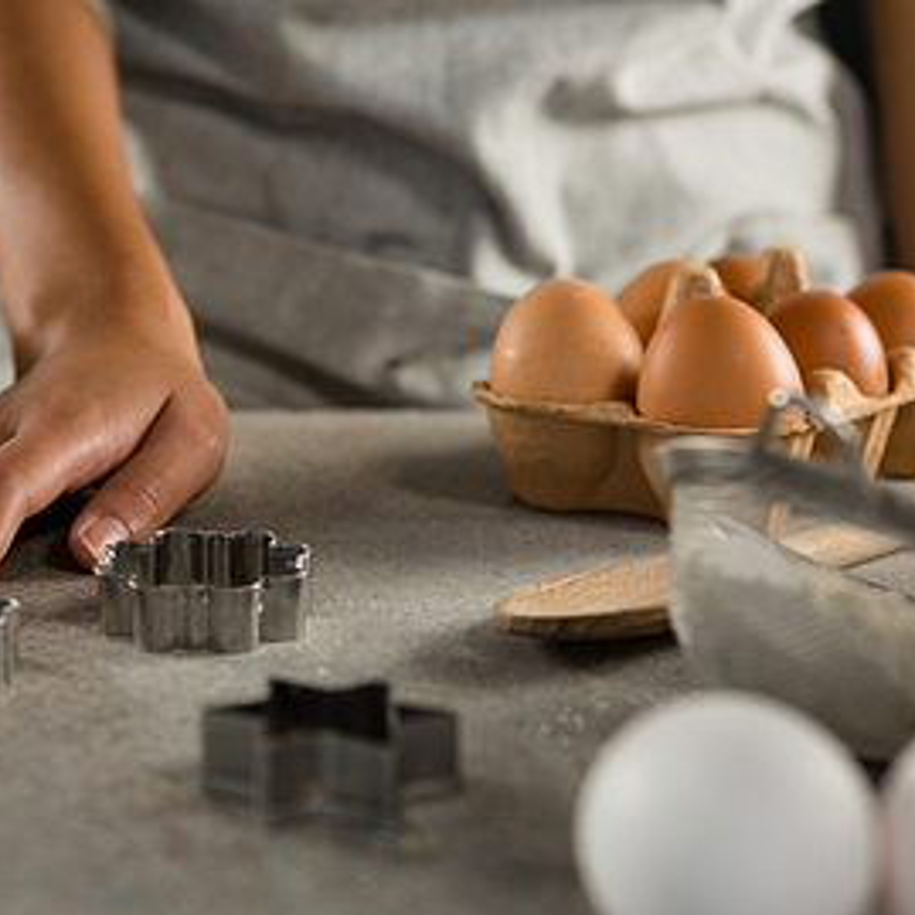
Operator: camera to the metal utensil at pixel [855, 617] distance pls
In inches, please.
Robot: About 19.0 inches
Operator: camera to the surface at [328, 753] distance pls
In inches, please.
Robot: About 18.4 inches
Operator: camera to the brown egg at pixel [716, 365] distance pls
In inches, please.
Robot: About 24.4 inches
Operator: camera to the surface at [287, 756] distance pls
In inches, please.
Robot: About 18.3 inches
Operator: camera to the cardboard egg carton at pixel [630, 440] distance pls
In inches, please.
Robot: About 25.8 inches
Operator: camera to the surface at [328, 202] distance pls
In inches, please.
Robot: About 34.0 inches
